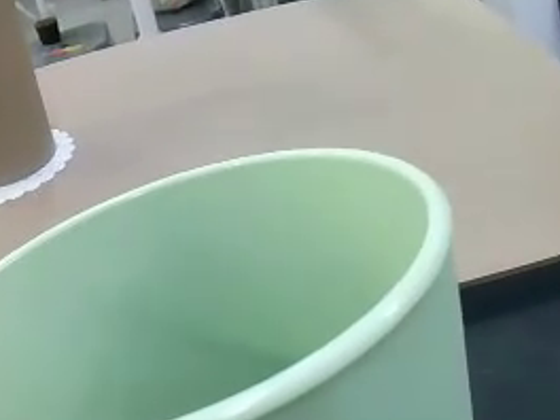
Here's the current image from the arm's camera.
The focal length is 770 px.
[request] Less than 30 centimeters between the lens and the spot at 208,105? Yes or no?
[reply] no
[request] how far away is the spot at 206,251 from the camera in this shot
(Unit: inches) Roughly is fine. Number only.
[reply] 5
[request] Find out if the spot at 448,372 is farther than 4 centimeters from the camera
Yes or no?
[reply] yes
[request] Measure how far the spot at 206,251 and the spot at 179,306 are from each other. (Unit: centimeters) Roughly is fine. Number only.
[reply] 1
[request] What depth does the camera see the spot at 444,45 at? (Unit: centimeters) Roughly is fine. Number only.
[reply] 55
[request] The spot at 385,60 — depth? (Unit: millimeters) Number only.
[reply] 543
